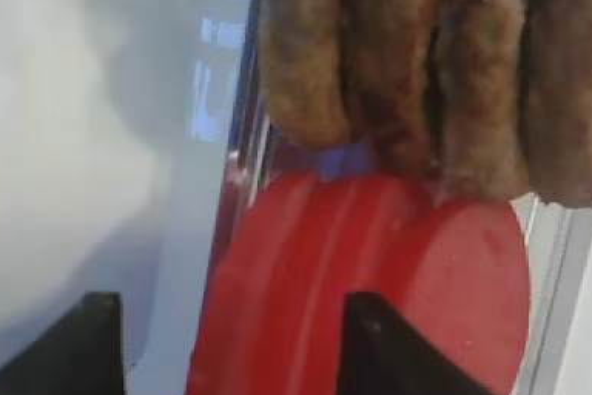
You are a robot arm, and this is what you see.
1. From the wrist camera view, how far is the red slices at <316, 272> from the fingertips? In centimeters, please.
approx. 3.9 centimetres
